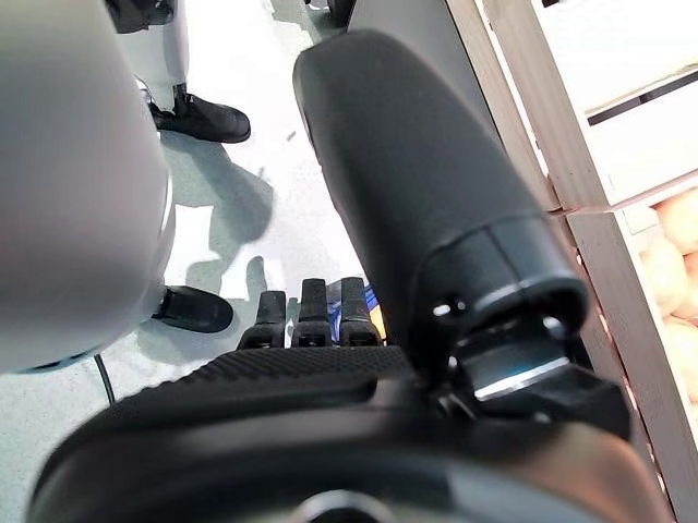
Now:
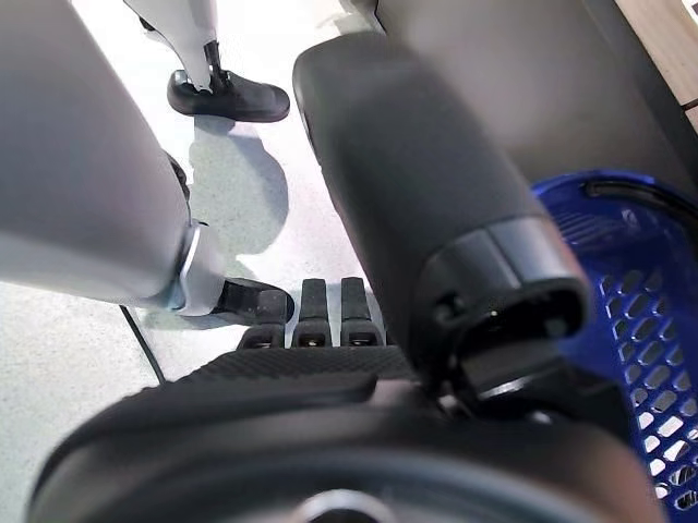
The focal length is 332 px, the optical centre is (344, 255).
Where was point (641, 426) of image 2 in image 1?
hidden
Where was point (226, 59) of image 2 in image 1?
[192, 79]
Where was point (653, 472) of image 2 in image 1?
hidden
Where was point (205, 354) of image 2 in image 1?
[147, 354]
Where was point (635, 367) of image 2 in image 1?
hidden
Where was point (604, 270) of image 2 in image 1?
hidden
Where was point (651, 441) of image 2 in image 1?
hidden
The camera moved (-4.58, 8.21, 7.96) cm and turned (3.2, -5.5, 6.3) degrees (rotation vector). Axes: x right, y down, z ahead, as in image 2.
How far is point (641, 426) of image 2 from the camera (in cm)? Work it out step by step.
In image 1: hidden, so can't triangulate
Estimated depth: about 38.8 cm
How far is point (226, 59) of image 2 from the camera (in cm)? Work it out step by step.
In image 1: (192, 79)
Lens distortion: small
Without the rotation = (192, 79) rotated by (-3.2, 5.5, -6.3) degrees = (216, 123)
Disparity in y = 123 - 59 = 64 px
Pixels from centre = 123 - 255 = -132 px
Depth = (focal length * move down - pixels from centre * move ahead) / disparity = (332 * 8.21 - (-132) * 7.96) / 64 = (2725.72 - (-1050.72)) / 64 = 3776.44 / 64 = 59.0 cm
